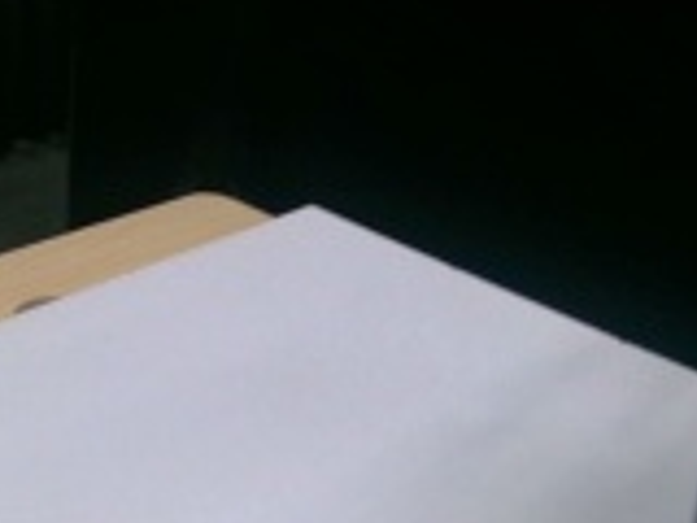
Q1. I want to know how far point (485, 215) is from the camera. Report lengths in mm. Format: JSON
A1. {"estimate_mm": 1184}

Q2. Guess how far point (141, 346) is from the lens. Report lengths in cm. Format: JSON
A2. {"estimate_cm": 52}

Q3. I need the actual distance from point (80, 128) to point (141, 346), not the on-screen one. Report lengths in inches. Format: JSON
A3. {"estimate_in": 54}

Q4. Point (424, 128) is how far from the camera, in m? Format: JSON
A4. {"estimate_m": 1.23}

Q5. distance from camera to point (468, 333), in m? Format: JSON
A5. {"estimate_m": 0.62}

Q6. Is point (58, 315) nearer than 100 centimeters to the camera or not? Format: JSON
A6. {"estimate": true}

